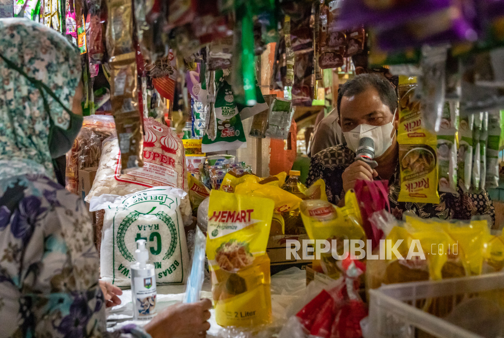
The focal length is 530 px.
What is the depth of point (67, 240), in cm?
91.3
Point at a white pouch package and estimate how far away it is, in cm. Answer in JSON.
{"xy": [144, 225], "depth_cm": 133.8}
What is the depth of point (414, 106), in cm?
118.0
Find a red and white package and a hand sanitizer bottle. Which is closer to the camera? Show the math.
Red and white package: pixel (152, 169), depth ≈ 151.4 cm
Hand sanitizer bottle: pixel (143, 284), depth ≈ 113.7 cm
Depths: 113.7 < 151.4
Closer: hand sanitizer bottle
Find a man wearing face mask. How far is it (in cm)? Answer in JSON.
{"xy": [379, 126], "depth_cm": 151.2}
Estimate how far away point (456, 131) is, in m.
1.089
